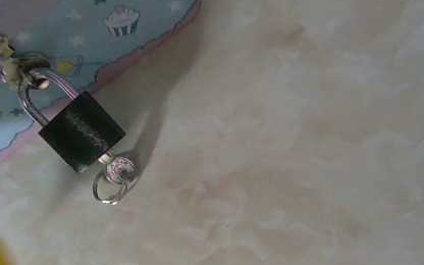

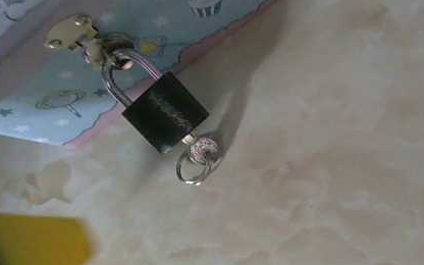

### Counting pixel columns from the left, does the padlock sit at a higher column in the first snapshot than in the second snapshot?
No.

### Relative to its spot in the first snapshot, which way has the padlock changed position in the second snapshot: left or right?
Right.

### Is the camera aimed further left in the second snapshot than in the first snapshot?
Yes.

